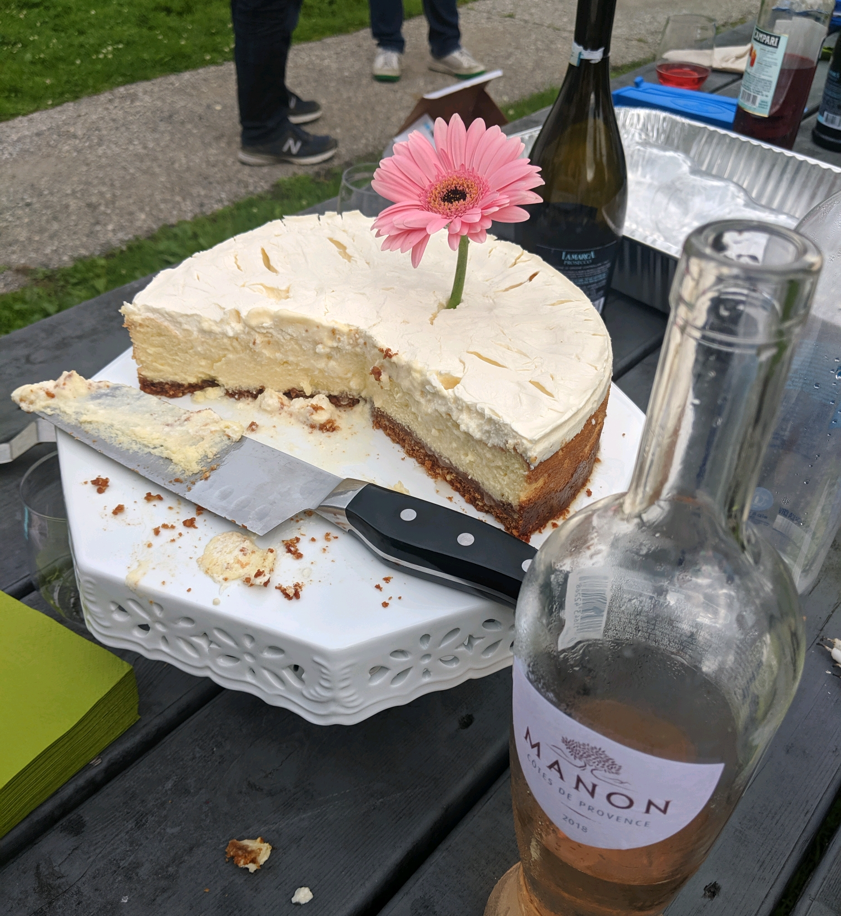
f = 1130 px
Looking through the camera, the drinking glass @ 49,538 is about 0.56 m away.
The camera depth at the kitchen knife @ 344,505 is 0.54 m.
The maximum extent of the white ceramic cake stand @ 337,580 is roughly 0.26 m.
Physically, the cake @ 397,352 is about 0.26 m in length.
For the white ceramic cake stand @ 337,580 versus the cake @ 397,352, the deeper object is the cake.
